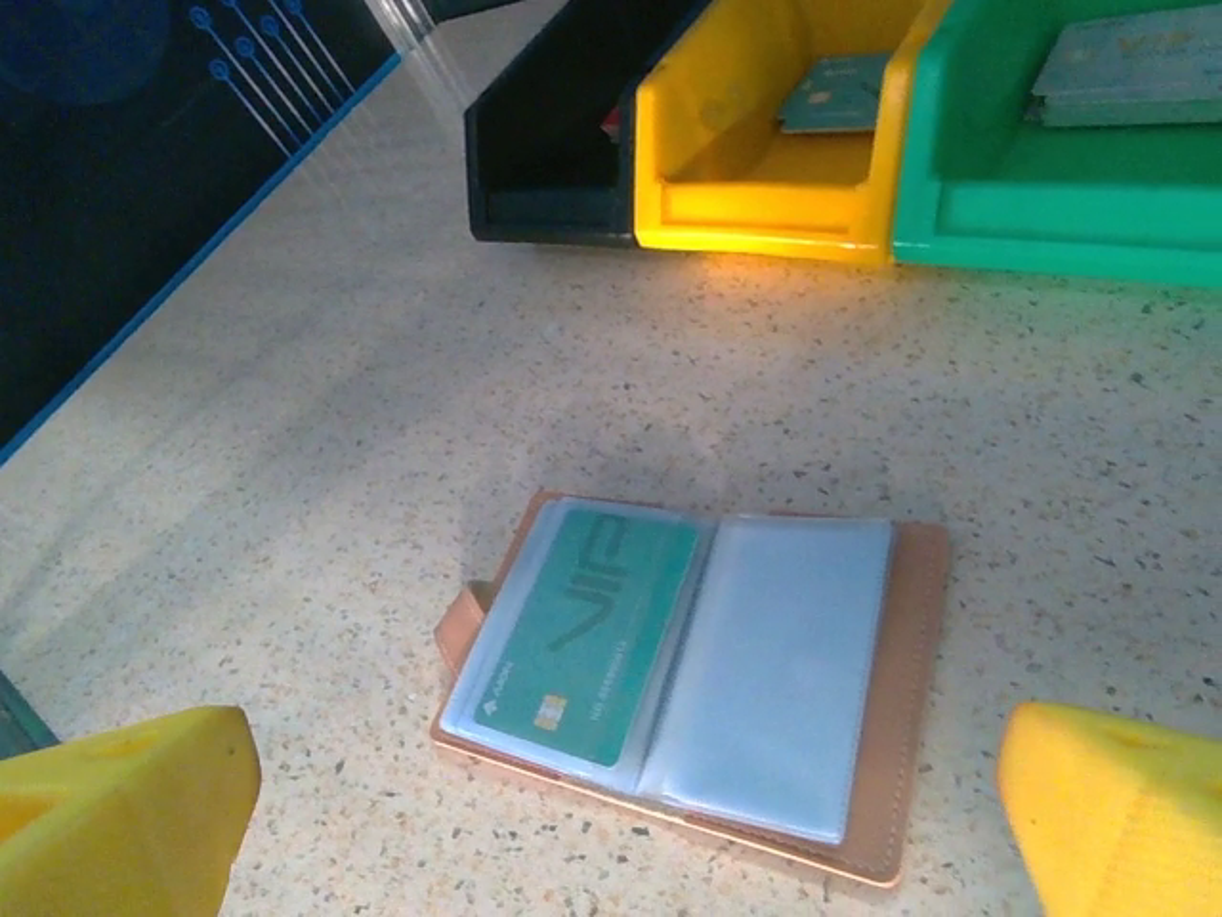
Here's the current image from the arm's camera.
Which half of the picture would contain the part of the card holder at pixel (x=863, y=851), right or left, after a flip that keeps the left and right edges where they are? Format: JSON Answer: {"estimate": "right"}
Suppose another picture is butted against this photo's right edge. Is the card holder at pixel (x=863, y=851) nearer that shared border than the opposite edge? Format: JSON Answer: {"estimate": "yes"}
